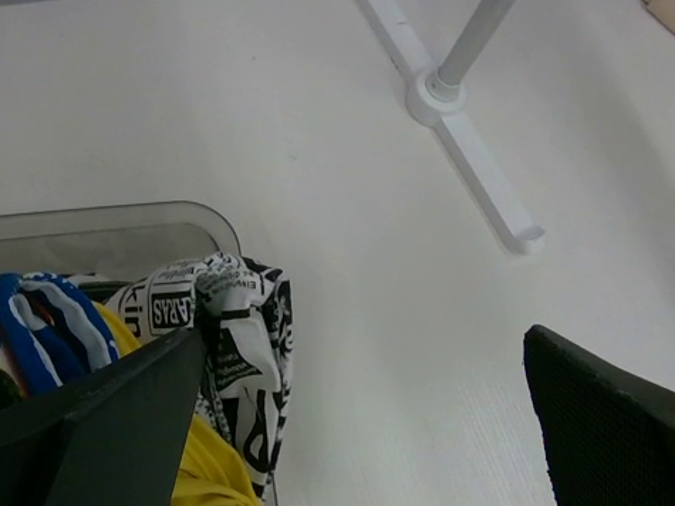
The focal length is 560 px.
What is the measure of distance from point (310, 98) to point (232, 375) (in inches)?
12.65

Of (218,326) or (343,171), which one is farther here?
(343,171)

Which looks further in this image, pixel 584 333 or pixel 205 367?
pixel 584 333

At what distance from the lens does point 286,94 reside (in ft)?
1.819

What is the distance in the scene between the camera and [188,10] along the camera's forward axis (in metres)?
0.571

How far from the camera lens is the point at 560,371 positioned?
11.9 cm

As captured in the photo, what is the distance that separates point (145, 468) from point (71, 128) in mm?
468

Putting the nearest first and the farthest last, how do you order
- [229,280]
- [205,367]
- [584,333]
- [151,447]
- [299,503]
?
[151,447] → [229,280] → [205,367] → [299,503] → [584,333]

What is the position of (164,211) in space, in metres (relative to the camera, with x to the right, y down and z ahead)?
(-0.124, -0.030, 0.401)

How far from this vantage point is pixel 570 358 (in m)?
0.115

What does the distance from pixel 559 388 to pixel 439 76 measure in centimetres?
46.4

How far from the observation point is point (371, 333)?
483 mm

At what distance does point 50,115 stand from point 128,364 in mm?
471

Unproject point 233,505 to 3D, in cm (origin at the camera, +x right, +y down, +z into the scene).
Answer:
(-6.1, 14.8, 32.2)

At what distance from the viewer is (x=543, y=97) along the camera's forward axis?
0.603 meters

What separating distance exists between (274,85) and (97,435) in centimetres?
50.2

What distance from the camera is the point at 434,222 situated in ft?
1.737

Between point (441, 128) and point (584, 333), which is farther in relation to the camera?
point (441, 128)

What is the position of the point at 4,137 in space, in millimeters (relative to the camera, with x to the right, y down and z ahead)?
(-292, -102, 495)

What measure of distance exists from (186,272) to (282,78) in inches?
12.37

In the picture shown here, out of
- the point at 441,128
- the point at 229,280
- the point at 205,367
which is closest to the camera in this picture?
the point at 229,280

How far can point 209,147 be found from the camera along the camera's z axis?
0.522 m

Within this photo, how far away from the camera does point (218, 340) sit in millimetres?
324
